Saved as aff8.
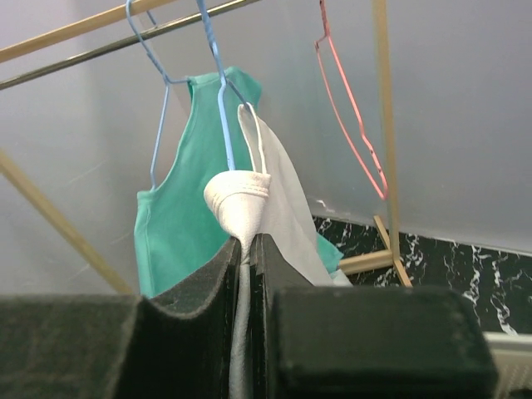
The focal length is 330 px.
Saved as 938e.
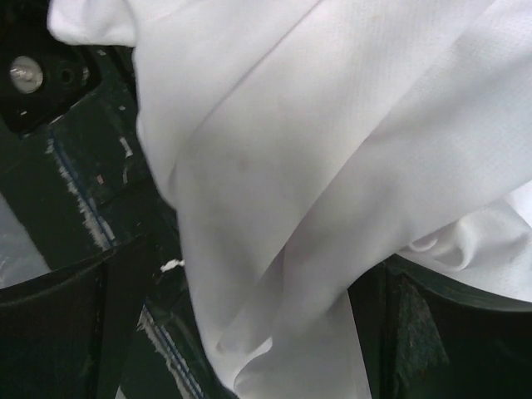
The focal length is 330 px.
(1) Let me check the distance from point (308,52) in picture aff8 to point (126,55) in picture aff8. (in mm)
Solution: Somewhere around 437 mm.
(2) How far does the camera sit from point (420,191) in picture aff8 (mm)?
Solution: Roughly 697 mm.
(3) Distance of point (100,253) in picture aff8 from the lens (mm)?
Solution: Close to 800 mm.
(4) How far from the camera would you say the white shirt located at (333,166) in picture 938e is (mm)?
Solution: Close to 117 mm.
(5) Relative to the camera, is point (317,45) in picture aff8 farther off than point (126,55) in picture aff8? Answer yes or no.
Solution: No.
